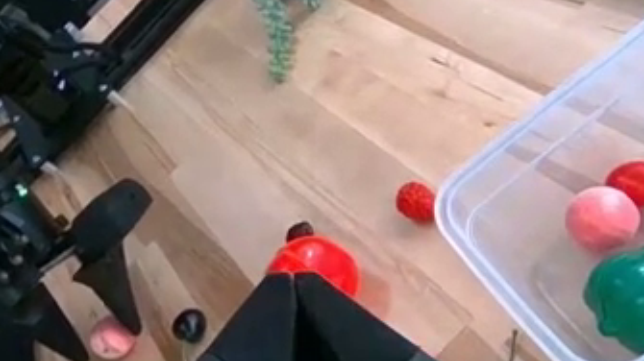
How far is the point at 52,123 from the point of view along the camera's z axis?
667 millimetres

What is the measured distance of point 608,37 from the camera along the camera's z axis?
1.393 feet

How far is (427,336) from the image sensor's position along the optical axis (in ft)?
1.23

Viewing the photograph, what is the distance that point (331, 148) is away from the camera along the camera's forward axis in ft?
1.60

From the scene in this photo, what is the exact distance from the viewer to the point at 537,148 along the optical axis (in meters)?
0.33

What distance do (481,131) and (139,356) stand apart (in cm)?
30.0

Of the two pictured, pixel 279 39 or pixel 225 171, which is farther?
pixel 279 39

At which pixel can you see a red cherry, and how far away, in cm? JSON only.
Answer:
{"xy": [637, 183], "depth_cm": 34.5}

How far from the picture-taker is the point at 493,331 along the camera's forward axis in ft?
1.18

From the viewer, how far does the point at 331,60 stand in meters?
0.54

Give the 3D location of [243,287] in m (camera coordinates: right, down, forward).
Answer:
(-0.059, 0.079, 0.457)

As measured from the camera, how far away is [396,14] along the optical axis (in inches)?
20.87

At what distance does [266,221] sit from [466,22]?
0.21 metres

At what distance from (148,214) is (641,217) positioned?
0.38 m

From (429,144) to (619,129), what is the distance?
114 millimetres

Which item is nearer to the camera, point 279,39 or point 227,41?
point 279,39

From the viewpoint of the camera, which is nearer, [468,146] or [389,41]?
[468,146]

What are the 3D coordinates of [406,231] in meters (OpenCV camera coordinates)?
(0.053, 0.033, 0.417)
